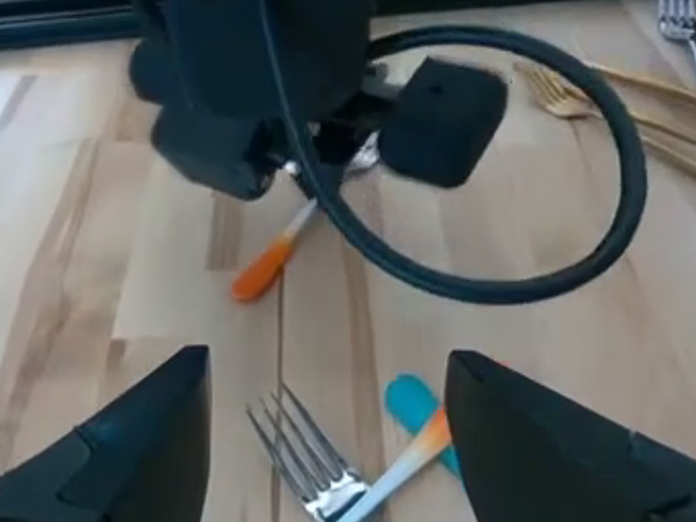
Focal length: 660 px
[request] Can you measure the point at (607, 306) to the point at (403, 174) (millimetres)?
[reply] 130
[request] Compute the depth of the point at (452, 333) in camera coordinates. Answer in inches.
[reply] 12.7
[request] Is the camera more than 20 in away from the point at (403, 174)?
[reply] Nope.
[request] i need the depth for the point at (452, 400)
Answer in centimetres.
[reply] 10.6
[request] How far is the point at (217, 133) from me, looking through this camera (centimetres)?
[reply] 24.9
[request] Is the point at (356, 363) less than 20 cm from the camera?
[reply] Nope.
